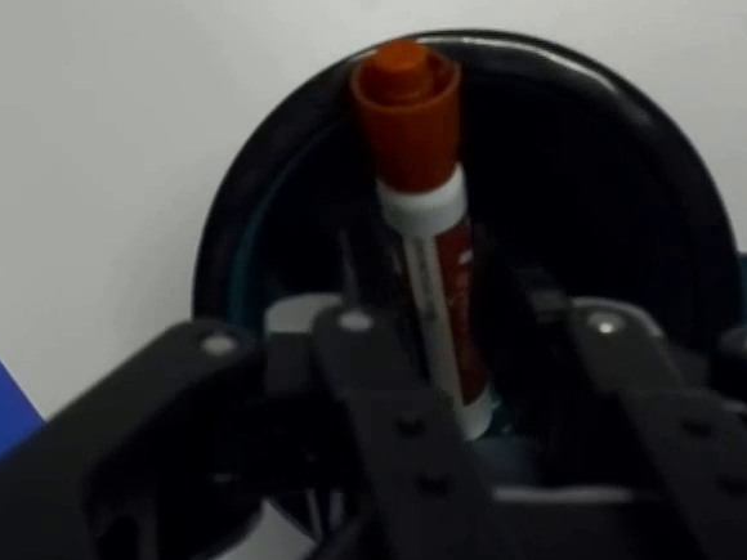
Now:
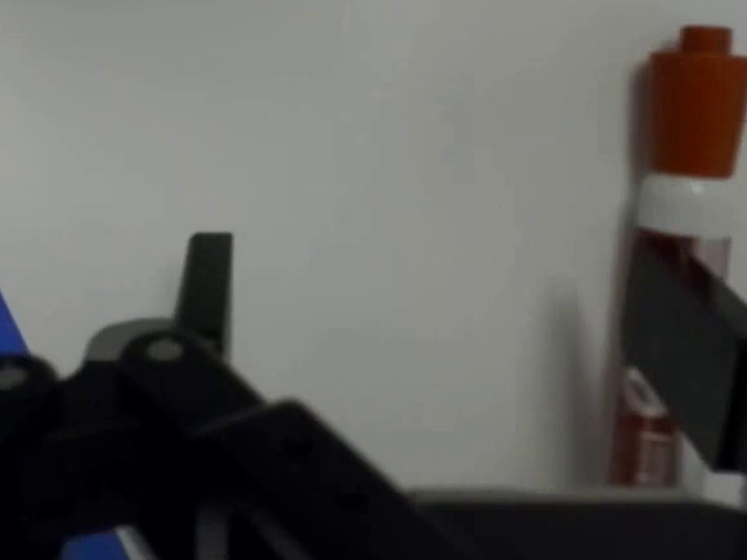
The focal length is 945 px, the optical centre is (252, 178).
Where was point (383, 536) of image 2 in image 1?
on the gripper
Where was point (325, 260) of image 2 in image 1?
out of view
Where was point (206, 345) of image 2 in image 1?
on the gripper
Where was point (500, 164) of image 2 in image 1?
out of view
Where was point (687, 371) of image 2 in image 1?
on the gripper
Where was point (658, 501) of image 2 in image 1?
on the gripper
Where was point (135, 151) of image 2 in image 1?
out of view
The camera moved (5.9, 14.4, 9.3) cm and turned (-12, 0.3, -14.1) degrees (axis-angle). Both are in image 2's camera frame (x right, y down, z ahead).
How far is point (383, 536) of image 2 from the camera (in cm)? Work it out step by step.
In image 1: it moves with the camera, so can't triangulate
Depth by eye ≈ 8.1 cm
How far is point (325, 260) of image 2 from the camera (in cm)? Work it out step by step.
In image 1: out of view, so can't triangulate
Depth by eye ≈ 19.9 cm
